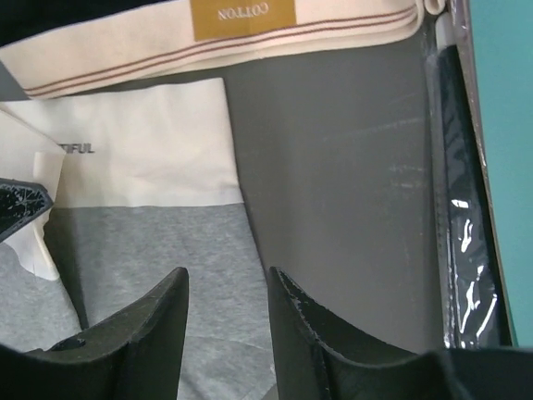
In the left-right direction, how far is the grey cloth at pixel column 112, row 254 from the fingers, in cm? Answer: 7.9 left
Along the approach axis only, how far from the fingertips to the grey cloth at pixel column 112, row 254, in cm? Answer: 6.0
